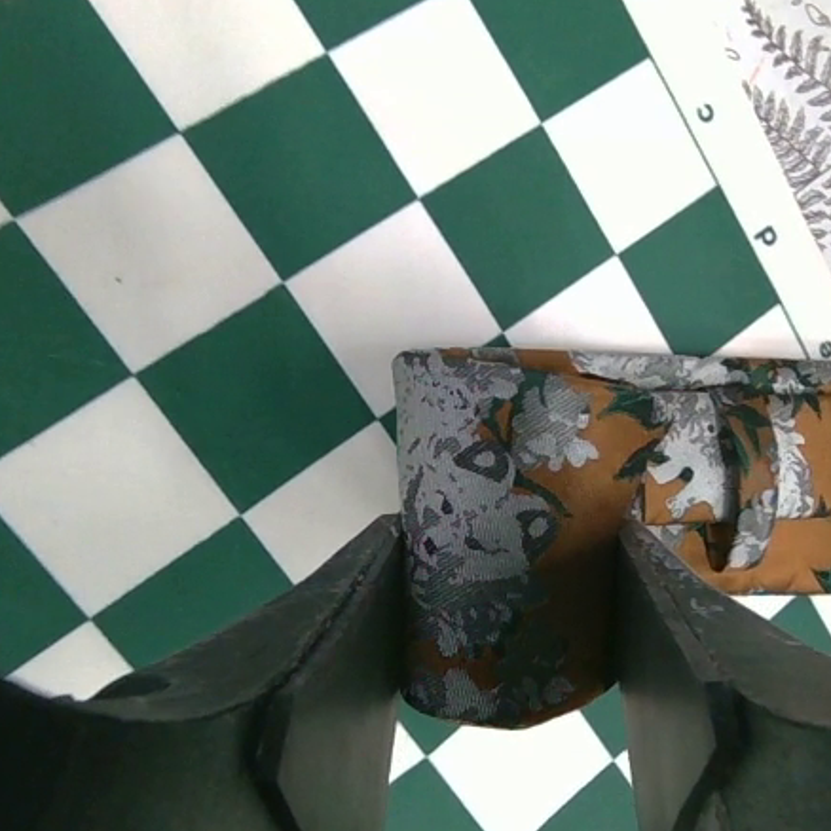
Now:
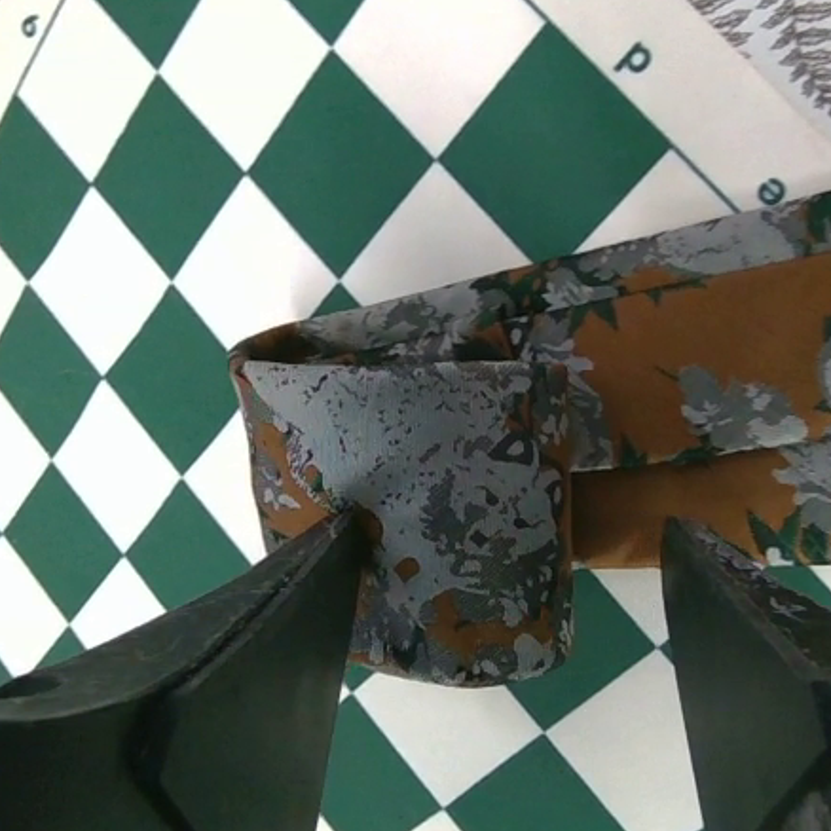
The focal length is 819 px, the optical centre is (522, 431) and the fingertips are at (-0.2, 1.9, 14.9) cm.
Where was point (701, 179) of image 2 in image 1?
[791, 328]
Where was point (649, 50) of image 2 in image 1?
[776, 233]
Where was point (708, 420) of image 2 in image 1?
out of view
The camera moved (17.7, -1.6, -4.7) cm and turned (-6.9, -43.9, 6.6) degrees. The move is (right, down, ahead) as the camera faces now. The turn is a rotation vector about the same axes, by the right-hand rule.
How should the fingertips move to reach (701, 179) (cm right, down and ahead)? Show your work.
Same point in image 1: (791, 328)
Lens distortion: small
Corrected for the turn = (791, 328) rotated by (6.9, 43.9, -6.6) degrees = (2066, -74)
Disparity in x = 2066 - 701 = 1365 px
Pixels from centre = 2066 - 522 = 1544 px
Depth = (focal length * move right - pixels from centre * move ahead) / disparity = (819 * 17.7 - 1544 * (-4.7)) / 1365 = (14496.3 - (-7256.8)) / 1365 = 21753.1 / 1365 = 15.9 cm
Right of the camera = (x - centre x) * depth / focal length = (701 - 522) * 15.9 / 819 = 3.5 cm
Down from the camera = (y - centre y) * depth / focal length = (179 - 431) * 15.9 / 819 = -4.9 cm
From the fingertips = (right, down, depth) - fingertips = (3.5, -4.9, 15.9) - (-0.2, 1.9, 14.9) = (3.7, -6.8, 1.0) cm
Between the fingers? no
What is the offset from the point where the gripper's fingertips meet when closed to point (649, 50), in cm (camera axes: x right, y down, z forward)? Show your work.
Same point in image 1: (776, 233)
Lens distortion: small
Corrected for the turn = (776, 233) rotated by (6.9, 43.9, -6.6) degrees = (1999, -261)
Disparity in x = 1999 - 649 = 1350 px
Pixels from centre = 1999 - 522 = 1477 px
Depth = (focal length * move right - pixels from centre * move ahead) / disparity = (819 * 17.7 - 1477 * (-4.7)) / 1350 = (14496.3 - (-6941.9)) / 1350 = 21438.2 / 1350 = 15.9 cm
Right of the camera = (x - centre x) * depth / focal length = (649 - 522) * 15.9 / 819 = 2.5 cm
Down from the camera = (y - centre y) * depth / focal length = (50 - 431) * 15.9 / 819 = -7.4 cm
From the fingertips = (right, down, depth) - fingertips = (2.5, -7.4, 15.9) - (-0.2, 1.9, 14.9) = (2.7, -9.3, 1.0) cm
Between the fingers? no
